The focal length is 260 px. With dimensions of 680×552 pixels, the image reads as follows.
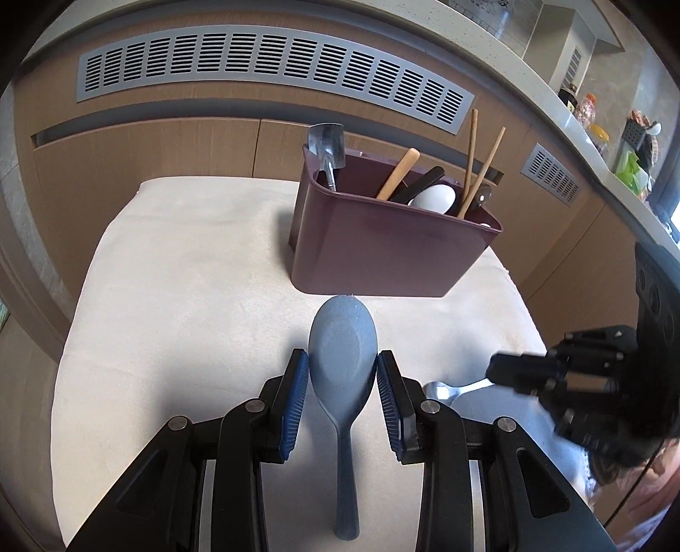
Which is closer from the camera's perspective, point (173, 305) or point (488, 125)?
point (173, 305)

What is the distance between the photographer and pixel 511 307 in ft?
0.988

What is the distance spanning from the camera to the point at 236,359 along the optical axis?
6.83 inches

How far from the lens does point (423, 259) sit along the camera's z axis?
0.726ft

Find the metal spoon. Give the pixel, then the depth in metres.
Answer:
(440, 390), 0.196 metres

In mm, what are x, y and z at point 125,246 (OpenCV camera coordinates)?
(-224, -42, 200)

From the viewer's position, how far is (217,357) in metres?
0.170

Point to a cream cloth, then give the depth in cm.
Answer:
[191, 276], 20.5 cm

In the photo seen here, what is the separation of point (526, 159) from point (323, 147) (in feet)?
1.491

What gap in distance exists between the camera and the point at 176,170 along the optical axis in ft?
0.972

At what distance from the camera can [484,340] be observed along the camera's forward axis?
0.838ft

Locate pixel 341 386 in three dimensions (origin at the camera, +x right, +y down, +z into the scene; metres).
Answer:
(0.000, 0.044, 0.109)

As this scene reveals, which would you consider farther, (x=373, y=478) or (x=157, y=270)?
(x=157, y=270)

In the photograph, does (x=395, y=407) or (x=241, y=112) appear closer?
(x=395, y=407)

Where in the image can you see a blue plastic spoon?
[341,336]

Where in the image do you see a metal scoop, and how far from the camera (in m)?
[327, 142], 0.187 m

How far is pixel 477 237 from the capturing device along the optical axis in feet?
0.684

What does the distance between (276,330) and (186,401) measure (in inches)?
3.51

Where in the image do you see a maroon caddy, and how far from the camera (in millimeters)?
[383,251], 204 millimeters

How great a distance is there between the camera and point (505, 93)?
27.4 centimetres

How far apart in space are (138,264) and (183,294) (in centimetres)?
6.7

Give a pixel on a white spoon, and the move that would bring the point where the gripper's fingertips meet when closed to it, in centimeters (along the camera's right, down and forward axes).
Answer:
[434, 198], offset (7.2, -10.4, 5.5)

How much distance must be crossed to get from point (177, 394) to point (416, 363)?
7.56 inches
